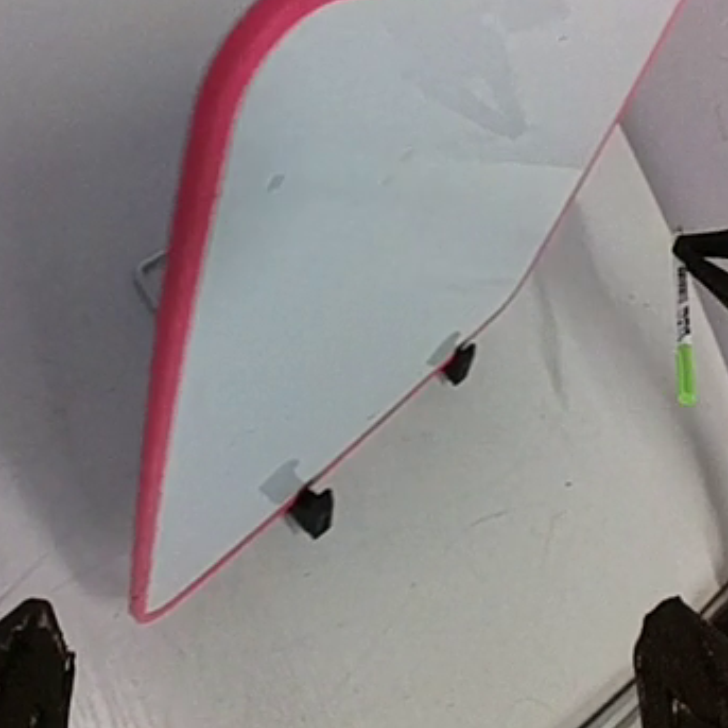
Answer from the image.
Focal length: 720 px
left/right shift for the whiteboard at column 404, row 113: Right by 1 centimetre.
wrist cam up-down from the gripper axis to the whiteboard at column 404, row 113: Up by 5 centimetres.
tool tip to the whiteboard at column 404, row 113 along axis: 11 centimetres.
